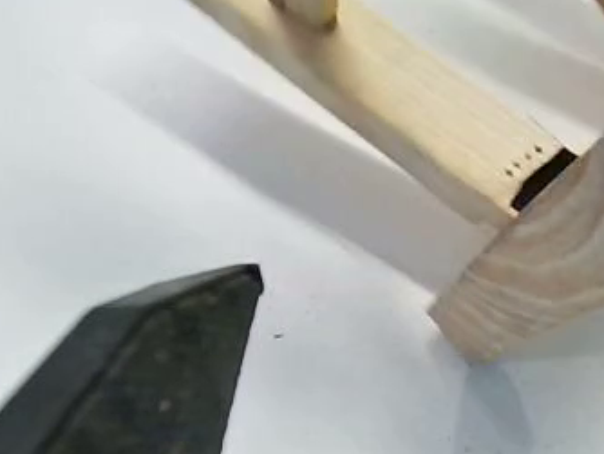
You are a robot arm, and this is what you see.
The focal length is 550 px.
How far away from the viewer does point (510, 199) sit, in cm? approximately 16.5 centimeters
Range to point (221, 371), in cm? approximately 8.8 centimeters
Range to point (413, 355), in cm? approximately 19.0 centimeters
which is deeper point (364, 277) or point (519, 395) point (364, 277)
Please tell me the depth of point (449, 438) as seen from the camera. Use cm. approximately 17.0 centimeters
